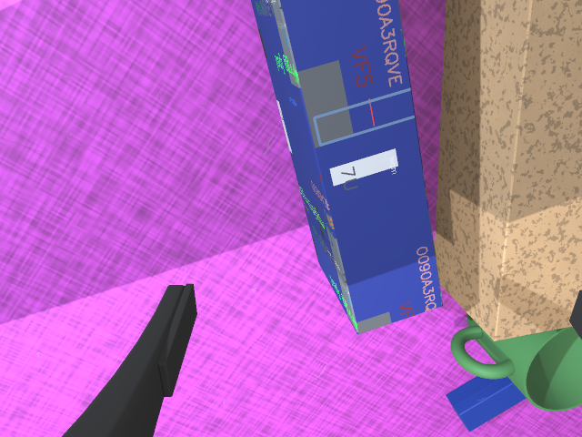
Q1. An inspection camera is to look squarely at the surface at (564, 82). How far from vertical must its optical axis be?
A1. about 0°

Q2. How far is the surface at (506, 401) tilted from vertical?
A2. about 90°

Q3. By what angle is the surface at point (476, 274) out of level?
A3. about 90°

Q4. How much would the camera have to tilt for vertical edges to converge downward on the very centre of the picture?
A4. about 25°

